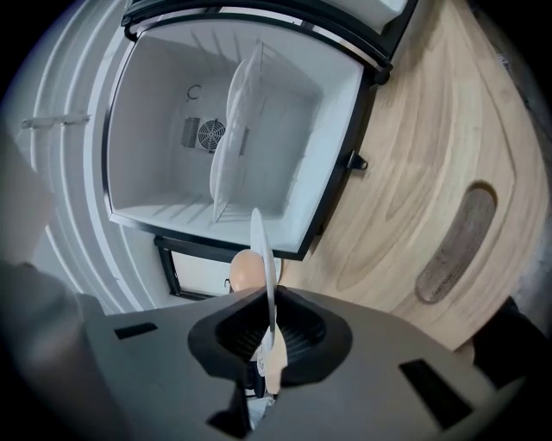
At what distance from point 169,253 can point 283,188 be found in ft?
4.689

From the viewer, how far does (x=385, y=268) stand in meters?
0.122

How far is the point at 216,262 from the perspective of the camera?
1287mm

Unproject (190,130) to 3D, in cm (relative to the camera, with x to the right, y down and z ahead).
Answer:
(-24.7, -27.0, 28.9)

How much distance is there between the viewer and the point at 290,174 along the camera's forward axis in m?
0.381

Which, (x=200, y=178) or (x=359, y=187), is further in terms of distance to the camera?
(x=200, y=178)

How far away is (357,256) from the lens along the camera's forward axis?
0.169 m

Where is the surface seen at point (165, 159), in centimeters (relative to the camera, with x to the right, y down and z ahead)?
(-32.7, -18.9, 29.4)

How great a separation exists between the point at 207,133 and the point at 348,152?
0.362 metres

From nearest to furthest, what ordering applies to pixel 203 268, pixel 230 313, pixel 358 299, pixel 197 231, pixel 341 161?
pixel 230 313, pixel 358 299, pixel 341 161, pixel 197 231, pixel 203 268

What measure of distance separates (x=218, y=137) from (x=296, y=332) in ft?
1.430

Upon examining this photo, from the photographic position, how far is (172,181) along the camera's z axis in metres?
0.343

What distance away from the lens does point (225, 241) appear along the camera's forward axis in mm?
229

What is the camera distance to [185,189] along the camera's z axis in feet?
1.159

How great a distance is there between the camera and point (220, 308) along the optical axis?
65mm

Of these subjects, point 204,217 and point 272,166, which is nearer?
point 204,217

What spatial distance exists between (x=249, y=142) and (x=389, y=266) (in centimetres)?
41.2

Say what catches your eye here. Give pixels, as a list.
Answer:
- food (247,270)
- plate (260,235)
